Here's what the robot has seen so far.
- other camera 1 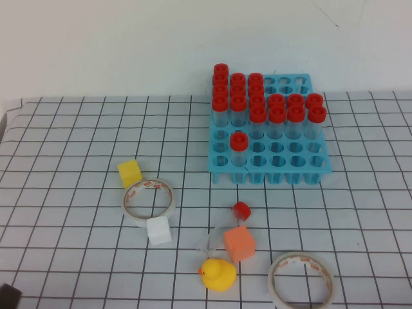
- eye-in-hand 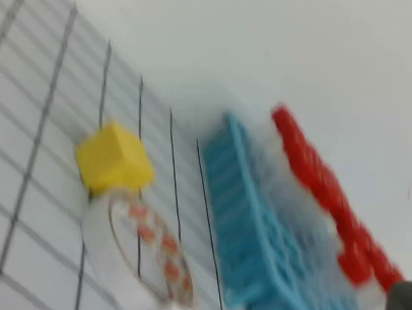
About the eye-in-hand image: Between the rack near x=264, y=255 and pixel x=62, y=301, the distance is 21.1 centimetres.
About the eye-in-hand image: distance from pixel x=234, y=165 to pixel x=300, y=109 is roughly 12.3 centimetres
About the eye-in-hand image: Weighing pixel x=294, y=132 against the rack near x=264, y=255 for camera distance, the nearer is the rack near x=264, y=255.
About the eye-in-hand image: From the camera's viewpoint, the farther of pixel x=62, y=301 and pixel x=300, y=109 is pixel x=300, y=109.
